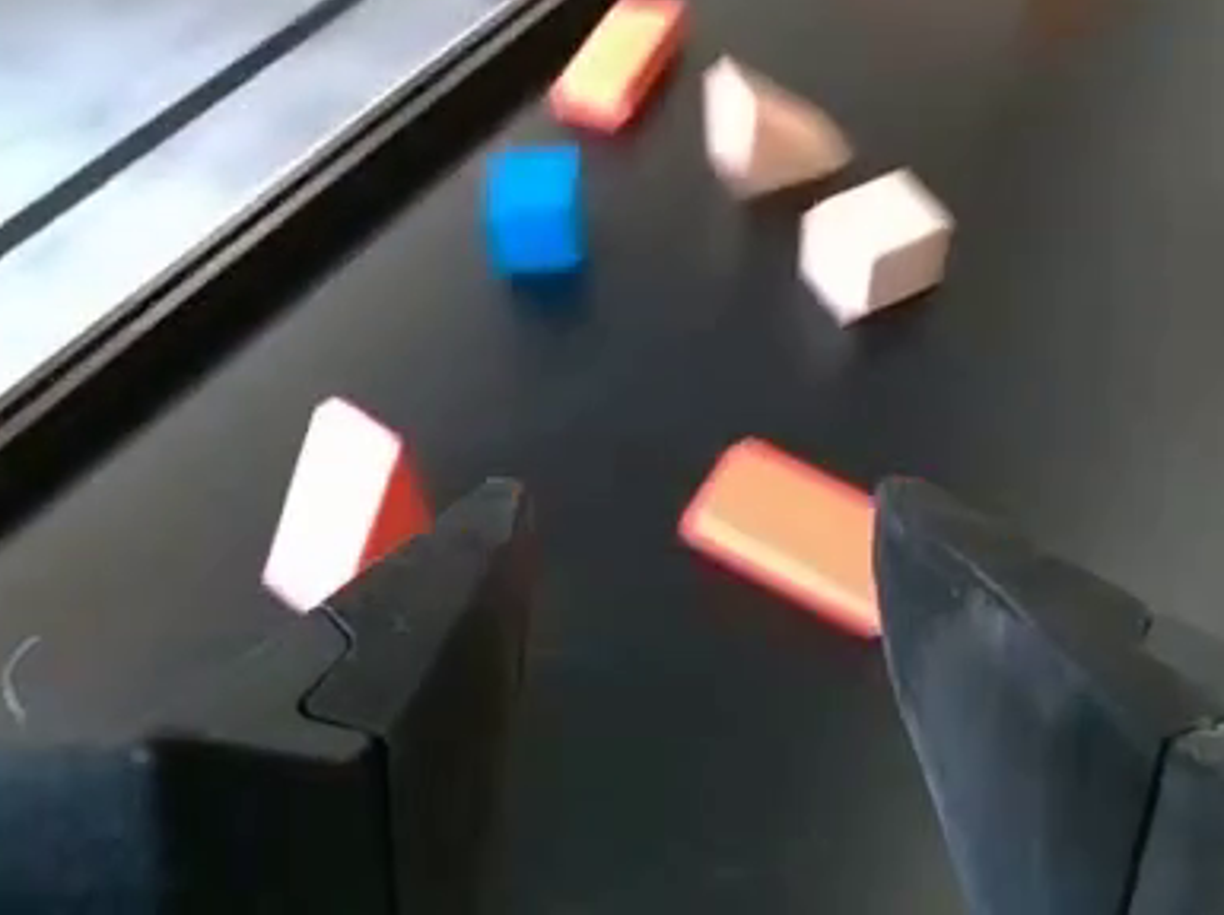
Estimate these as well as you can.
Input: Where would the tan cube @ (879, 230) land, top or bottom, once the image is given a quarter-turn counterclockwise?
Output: top
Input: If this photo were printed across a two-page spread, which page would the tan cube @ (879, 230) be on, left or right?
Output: right
